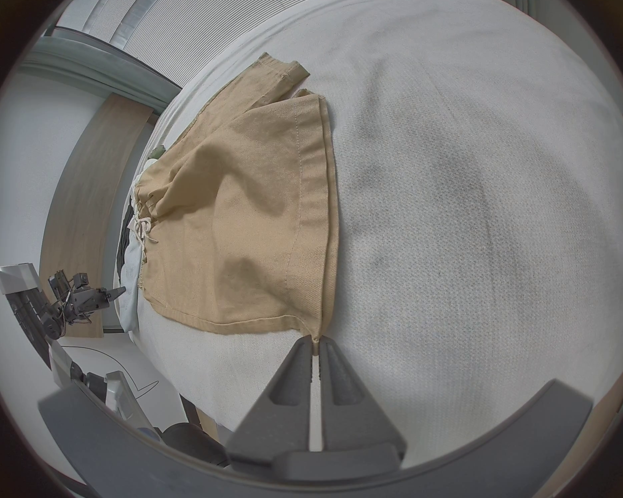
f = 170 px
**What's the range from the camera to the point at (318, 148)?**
0.111 m.

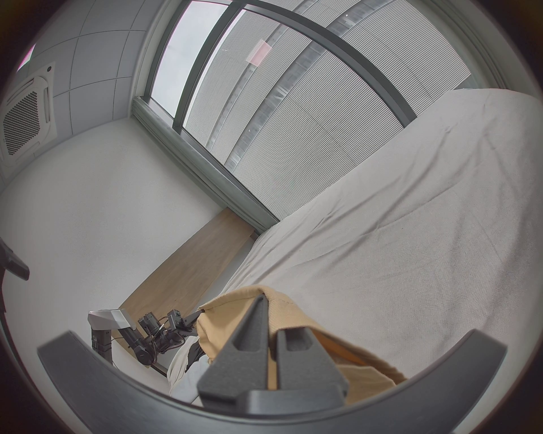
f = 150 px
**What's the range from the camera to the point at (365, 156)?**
0.881 m.

